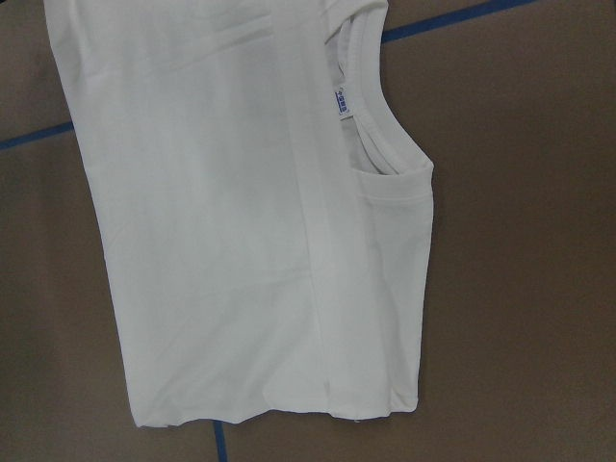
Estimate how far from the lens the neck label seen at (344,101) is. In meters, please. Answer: 0.394 meters.
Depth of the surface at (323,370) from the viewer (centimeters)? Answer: 40.9 centimeters.
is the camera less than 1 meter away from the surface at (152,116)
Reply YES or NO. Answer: YES.
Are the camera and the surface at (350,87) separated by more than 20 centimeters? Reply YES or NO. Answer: YES.
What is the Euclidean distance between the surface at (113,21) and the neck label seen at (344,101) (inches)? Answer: 10.7 inches.
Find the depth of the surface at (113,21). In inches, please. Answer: 18.5 inches.
